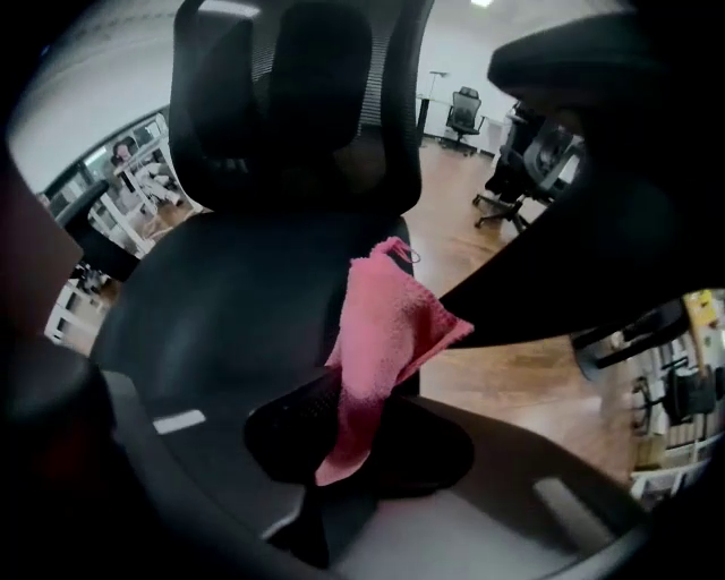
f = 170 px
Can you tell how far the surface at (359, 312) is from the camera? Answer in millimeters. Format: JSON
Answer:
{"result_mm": 100}
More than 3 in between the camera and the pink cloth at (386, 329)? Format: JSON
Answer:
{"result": true}
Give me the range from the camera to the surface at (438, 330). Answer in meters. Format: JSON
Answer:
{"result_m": 0.094}
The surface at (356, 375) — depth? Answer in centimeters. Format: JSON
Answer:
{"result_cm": 8.6}
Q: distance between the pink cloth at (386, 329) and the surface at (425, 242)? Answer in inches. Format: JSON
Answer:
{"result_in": 36.4}
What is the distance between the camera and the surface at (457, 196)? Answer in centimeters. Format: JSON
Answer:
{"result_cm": 124.0}
